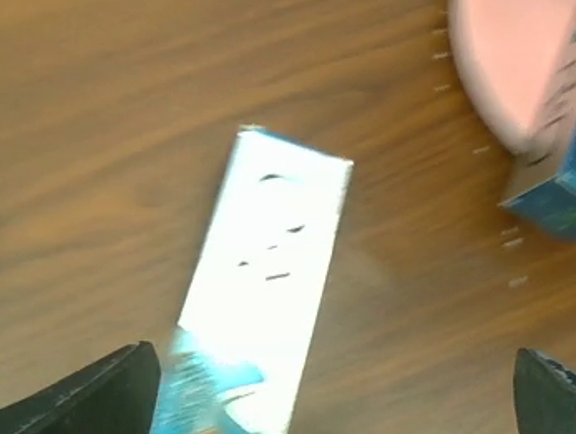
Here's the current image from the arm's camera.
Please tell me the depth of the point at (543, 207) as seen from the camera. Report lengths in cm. Roughly 27 centimeters
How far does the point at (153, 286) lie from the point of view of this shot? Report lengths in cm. Roughly 29 centimeters
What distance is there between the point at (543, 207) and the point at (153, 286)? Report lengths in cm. Roughly 17 centimeters
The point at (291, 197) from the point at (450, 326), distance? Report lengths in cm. Roughly 10 centimeters
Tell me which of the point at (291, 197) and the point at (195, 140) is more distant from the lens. The point at (195, 140)
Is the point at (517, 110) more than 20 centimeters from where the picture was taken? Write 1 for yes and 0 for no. 1
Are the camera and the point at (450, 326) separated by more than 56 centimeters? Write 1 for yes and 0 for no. 0
